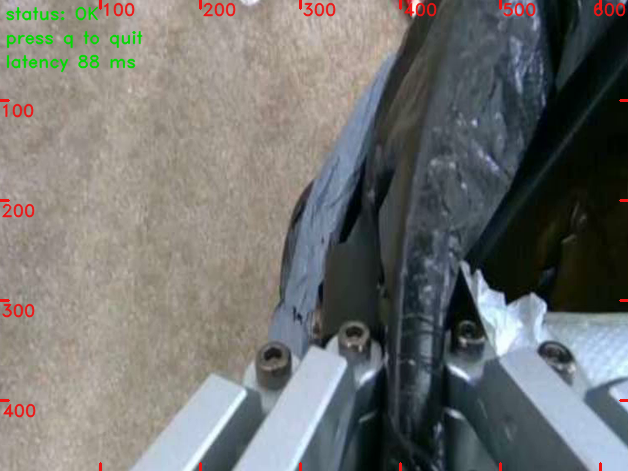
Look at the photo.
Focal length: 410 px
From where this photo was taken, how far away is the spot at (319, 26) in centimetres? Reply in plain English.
41.9 cm from the camera.
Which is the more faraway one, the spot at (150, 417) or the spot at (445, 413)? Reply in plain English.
My answer is the spot at (150, 417).
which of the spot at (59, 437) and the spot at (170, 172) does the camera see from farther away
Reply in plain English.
The more distant is the spot at (170, 172).
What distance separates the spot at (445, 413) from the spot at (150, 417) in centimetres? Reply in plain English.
Best guess: 28.2 cm.
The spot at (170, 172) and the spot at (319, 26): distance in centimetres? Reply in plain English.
Looks like 19.1 cm.
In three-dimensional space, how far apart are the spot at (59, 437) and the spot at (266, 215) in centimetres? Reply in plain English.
Best guess: 19.3 cm.
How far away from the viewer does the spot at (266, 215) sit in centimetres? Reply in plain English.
About 37.1 cm from the camera.
